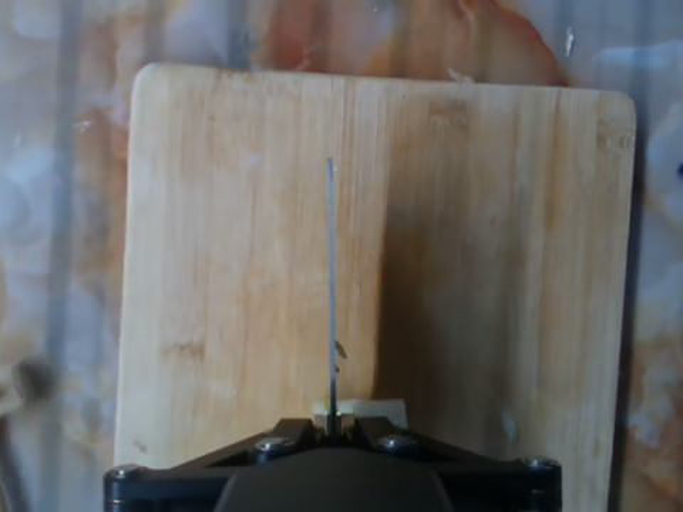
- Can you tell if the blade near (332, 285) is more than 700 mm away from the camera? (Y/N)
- N.
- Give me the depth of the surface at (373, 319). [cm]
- Around 30.3 cm.
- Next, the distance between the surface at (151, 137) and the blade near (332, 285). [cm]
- Around 10.7 cm.
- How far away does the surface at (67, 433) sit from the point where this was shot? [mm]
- Around 318 mm.
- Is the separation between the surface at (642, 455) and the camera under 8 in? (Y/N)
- N.
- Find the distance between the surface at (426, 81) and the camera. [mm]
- Around 299 mm.
